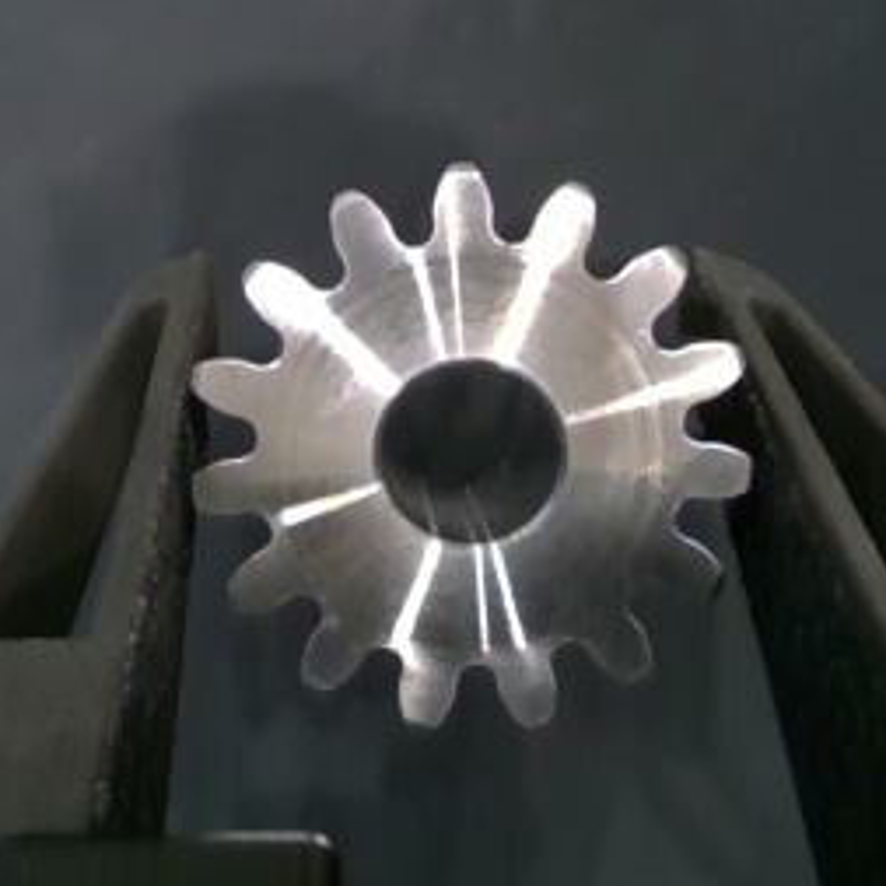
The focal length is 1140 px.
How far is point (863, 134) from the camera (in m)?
0.166
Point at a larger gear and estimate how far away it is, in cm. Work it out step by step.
Pixel: (471, 590)
Opposite edges: (463, 166), (478, 663)
Apparent size = sqrt((478 - 463)**2 + (663 - 166)**2) = 497 px
True size ~ 4.3 cm
Distance from the camera = focal length * true size / apparent size = 1140 * 4.3 / 497 = 9.9 cm
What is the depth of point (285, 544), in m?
0.098
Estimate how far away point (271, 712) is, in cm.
17.5
